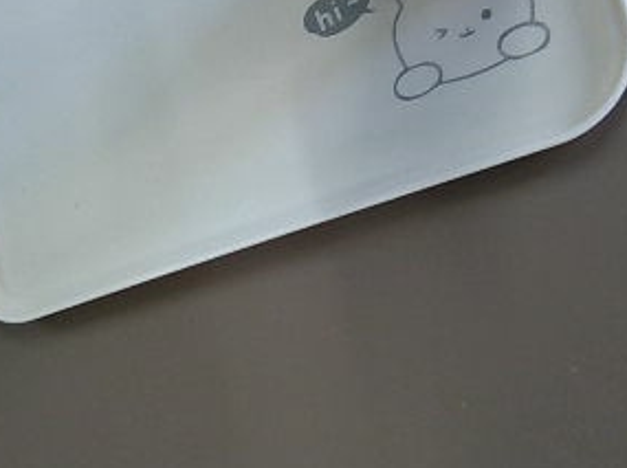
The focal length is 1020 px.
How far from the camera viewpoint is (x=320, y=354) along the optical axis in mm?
398

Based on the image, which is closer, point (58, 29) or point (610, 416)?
point (610, 416)

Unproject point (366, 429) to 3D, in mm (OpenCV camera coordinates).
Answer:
(20, 75, 389)

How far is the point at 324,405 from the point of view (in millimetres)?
397

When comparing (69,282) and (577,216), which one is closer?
(577,216)

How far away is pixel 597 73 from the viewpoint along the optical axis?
35.6 centimetres

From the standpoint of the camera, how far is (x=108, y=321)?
44.0 centimetres

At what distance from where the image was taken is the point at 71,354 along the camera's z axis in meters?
0.447

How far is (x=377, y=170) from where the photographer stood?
0.388m

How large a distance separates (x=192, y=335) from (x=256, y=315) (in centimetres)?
3.1

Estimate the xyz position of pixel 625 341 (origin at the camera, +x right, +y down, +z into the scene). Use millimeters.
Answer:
(107, 37, 352)

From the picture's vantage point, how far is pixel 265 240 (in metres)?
0.400

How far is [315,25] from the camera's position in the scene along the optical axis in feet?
1.317

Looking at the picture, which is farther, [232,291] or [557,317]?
[232,291]

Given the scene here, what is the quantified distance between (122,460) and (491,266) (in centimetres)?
18.2

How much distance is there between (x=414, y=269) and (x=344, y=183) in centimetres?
4.3

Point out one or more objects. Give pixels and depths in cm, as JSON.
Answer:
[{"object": "tray", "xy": [221, 73], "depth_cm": 41.8}]

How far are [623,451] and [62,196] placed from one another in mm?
256
